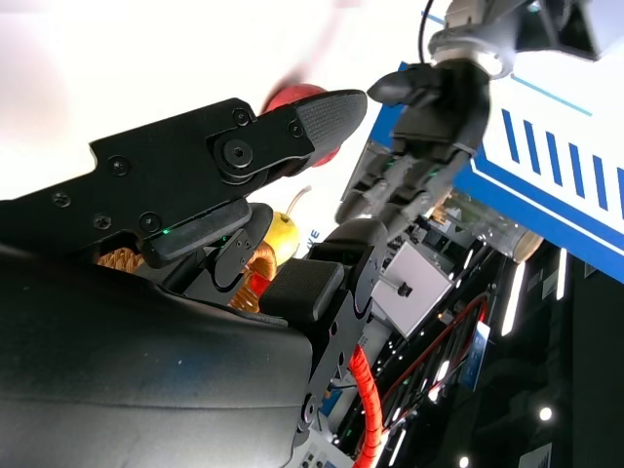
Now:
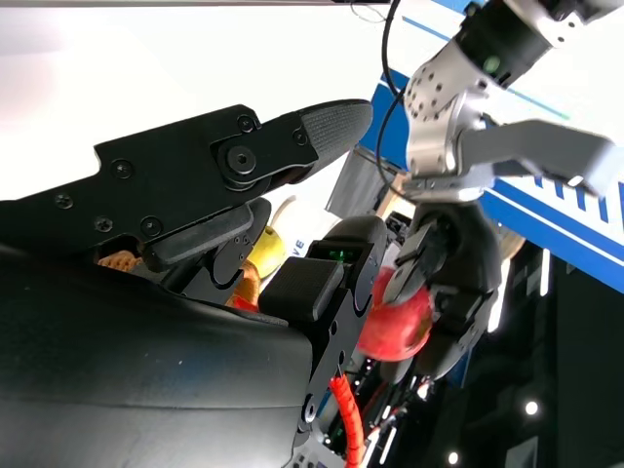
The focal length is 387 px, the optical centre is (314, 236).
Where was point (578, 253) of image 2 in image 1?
[599, 253]
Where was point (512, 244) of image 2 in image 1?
[529, 244]
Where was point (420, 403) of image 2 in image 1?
[431, 405]
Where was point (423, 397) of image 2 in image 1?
[434, 400]
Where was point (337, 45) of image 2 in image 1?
[357, 29]
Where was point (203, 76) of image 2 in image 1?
[222, 50]
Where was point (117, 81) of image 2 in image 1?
[136, 48]
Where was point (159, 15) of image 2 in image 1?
out of view
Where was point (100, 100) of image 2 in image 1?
[119, 67]
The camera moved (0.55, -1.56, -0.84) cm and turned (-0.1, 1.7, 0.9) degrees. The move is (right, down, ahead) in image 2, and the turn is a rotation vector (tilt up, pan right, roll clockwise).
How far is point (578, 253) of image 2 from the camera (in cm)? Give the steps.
In image 1: (599, 253)
Lens distortion: small
With the camera's turn undone = (599, 253) rotated by (0.1, -1.7, -0.9) degrees = (582, 248)
Shift in y = 248 − 253 = -5 px, too small to triangulate
Depth ≈ 115.5 cm
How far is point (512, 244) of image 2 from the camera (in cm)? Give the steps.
In image 1: (529, 244)
Lens distortion: small
With the camera's turn undone = (529, 244) rotated by (0.1, -1.7, -0.9) degrees = (514, 240)
Shift in y = 240 − 244 = -4 px, too small to triangulate
Depth ≈ 160.6 cm
